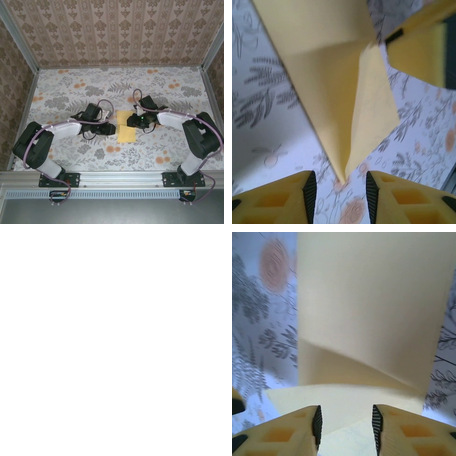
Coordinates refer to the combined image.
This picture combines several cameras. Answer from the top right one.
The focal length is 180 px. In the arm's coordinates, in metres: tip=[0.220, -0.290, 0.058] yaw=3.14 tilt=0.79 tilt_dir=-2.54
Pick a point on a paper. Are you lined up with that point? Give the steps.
Paper: at (326, 84)
Where the gripper would land, going straight down: (300, 159)
Offset right in the picture ≈ 0.023 m
Offset up in the picture ≈ 0.055 m
Picture right, in the arm's axes = (cos(yaw), sin(yaw)) = (cos(3.14), sin(3.14)) = (-1.000, 0.002)
Picture up, in the arm's axes = (-sin(yaw), cos(yaw)) = (-0.002, -1.000)
Move = offset right × picture right + offset up × picture up = 0.023 × (-1.000, 0.002) + 0.055 × (-0.002, -1.000) = (-0.023, -0.055) m
Goal = tip + move = (0.220, -0.290) + (-0.023, -0.055) = (0.197, -0.345) m
Length of the move = √((-0.023)² + (-0.055)²) = 0.060 m
Lined up (within 0.02 m)? 0.060 ≥ 0.02, so no
